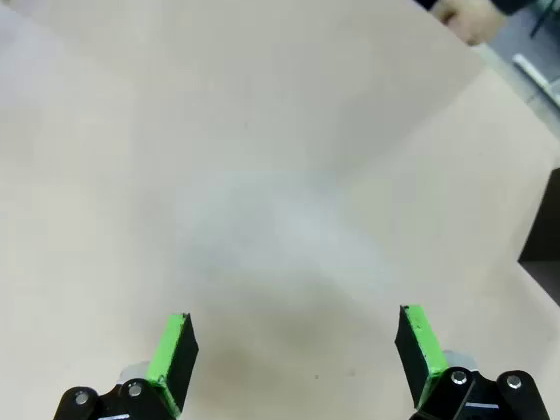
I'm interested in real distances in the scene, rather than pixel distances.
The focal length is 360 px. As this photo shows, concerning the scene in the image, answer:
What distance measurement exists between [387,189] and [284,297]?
111mm

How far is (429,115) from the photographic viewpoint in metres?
0.282

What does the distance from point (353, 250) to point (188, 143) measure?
5.51 inches

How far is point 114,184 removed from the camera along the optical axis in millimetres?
240

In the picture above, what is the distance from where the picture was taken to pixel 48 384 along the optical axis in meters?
0.212

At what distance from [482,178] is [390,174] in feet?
0.300

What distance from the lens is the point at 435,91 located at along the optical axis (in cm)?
28.7

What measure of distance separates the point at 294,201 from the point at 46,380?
23.2 cm

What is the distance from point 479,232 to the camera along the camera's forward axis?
0.274m

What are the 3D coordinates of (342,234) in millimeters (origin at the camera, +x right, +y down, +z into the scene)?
(44, 17, 257)

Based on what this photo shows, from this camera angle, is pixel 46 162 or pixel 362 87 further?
pixel 362 87

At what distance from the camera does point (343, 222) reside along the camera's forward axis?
258mm

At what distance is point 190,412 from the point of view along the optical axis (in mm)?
225

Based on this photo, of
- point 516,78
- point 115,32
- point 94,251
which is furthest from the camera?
point 516,78

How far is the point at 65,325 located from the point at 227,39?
248 mm

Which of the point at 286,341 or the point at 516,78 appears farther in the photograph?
the point at 516,78

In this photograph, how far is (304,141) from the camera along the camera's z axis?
0.263 meters

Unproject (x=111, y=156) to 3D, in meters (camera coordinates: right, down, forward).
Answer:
(-0.121, -0.039, 0.243)

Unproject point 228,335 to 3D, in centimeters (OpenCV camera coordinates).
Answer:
(-3.5, 8.5, 23.6)

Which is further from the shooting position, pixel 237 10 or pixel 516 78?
pixel 516 78

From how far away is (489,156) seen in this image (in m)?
0.286

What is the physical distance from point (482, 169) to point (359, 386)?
207 millimetres

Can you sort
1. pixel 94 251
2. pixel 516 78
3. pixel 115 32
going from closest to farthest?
1. pixel 94 251
2. pixel 115 32
3. pixel 516 78
